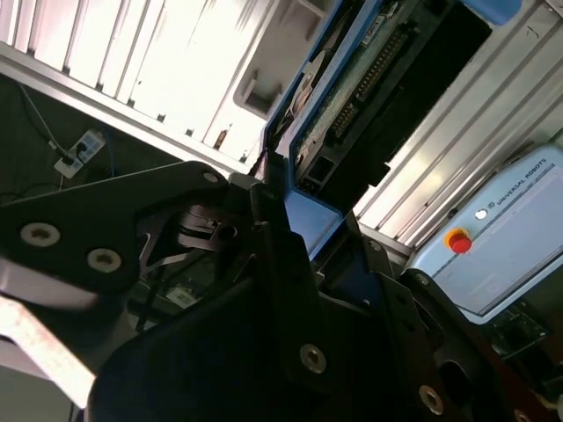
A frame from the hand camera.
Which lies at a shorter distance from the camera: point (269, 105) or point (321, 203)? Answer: point (321, 203)
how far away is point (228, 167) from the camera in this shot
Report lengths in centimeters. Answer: around 49.4 centimeters
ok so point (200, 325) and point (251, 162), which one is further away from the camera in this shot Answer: point (251, 162)
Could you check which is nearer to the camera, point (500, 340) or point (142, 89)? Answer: point (142, 89)
